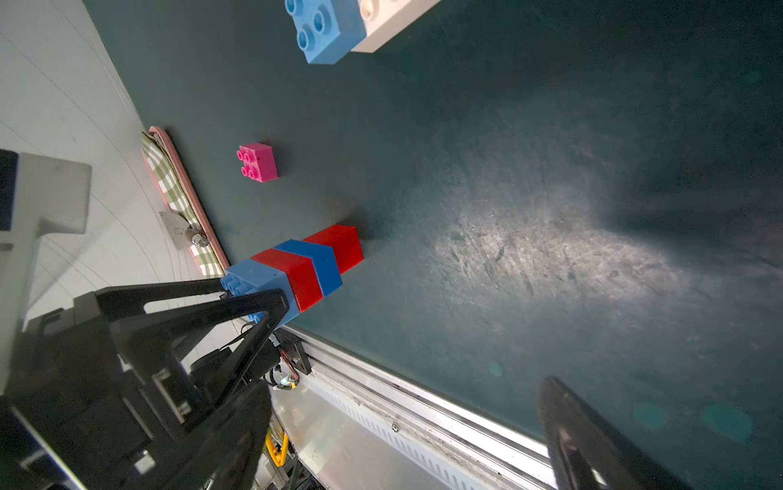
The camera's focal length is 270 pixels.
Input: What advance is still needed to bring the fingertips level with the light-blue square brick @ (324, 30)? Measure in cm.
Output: Close to 10.2 cm.
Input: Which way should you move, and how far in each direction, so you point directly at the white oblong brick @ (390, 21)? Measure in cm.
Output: It needs 0.4 cm left and 11.9 cm up.
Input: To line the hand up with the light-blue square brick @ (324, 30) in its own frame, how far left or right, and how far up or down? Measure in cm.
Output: Go 3.6 cm left and 11.4 cm up.
